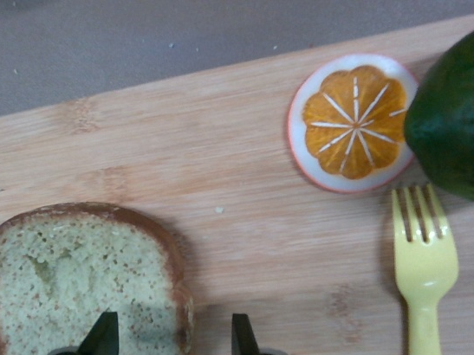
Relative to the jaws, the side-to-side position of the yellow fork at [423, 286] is 0.11 m to the right.
